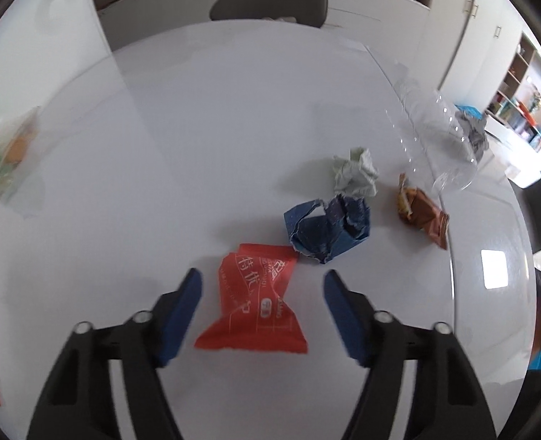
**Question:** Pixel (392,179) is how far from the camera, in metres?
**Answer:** 0.176 m

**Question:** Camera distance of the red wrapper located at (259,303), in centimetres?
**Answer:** 10.6 cm

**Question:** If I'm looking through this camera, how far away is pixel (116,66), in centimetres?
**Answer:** 31.2 cm

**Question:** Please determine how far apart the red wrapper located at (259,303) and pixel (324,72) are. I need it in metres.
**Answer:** 0.302 m

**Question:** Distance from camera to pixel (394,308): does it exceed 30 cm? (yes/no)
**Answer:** no

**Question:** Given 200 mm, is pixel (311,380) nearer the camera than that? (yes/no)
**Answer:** yes

